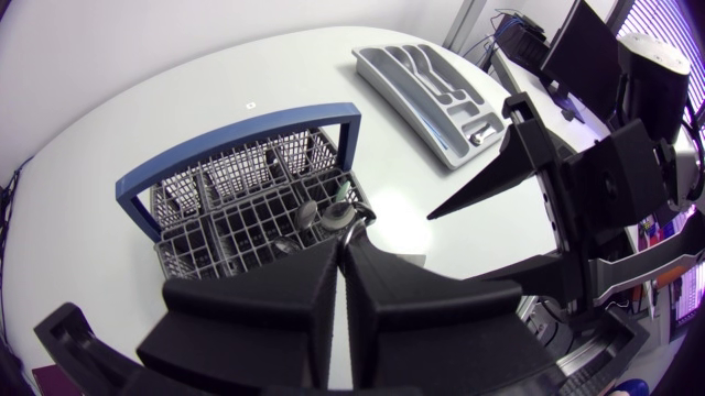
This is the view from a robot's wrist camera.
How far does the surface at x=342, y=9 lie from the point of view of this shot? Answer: Somewhere near 68.3 centimetres.
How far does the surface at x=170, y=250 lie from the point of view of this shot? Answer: Somewhere near 19.7 centimetres.
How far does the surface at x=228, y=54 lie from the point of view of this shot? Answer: Somewhere near 54.6 centimetres.
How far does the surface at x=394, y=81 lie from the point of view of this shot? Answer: Somewhere near 57.2 centimetres.
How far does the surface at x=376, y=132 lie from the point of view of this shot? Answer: Somewhere near 48.0 centimetres.
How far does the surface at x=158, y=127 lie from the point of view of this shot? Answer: Somewhere near 39.7 centimetres.
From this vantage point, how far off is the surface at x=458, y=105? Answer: Roughly 52.6 centimetres.
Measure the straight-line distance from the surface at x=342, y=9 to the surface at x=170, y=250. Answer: The distance is about 81.3 centimetres.
